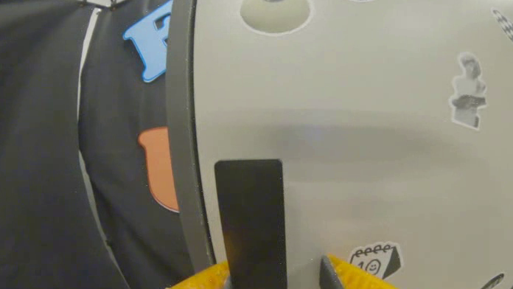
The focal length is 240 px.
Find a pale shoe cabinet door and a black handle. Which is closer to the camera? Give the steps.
Pale shoe cabinet door: pixel (384, 142), depth ≈ 13.7 cm
Black handle: pixel (254, 244), depth ≈ 11.2 cm
Depths: 11.2 < 13.7
Closer: black handle
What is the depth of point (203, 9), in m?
0.124
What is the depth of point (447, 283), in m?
0.157
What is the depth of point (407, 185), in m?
0.137
